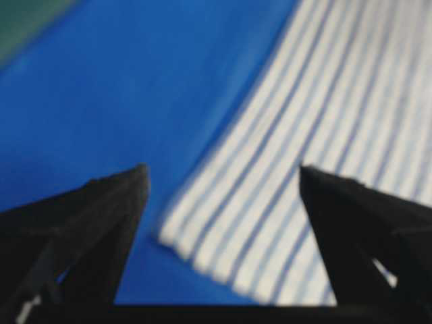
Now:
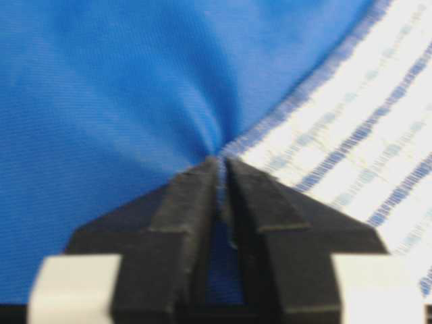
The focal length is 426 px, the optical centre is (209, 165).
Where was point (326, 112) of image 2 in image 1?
[209, 185]
